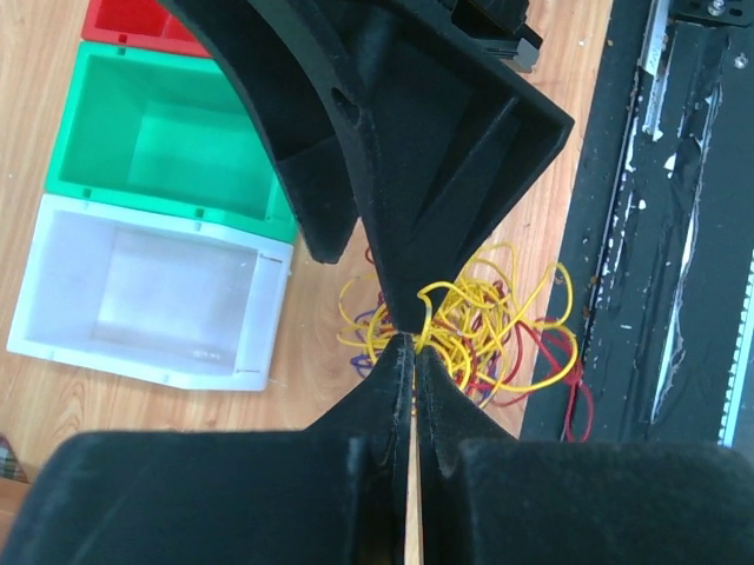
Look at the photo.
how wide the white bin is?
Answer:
approximately 11.8 centimetres
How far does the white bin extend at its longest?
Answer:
approximately 18.6 centimetres
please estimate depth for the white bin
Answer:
approximately 44.6 centimetres
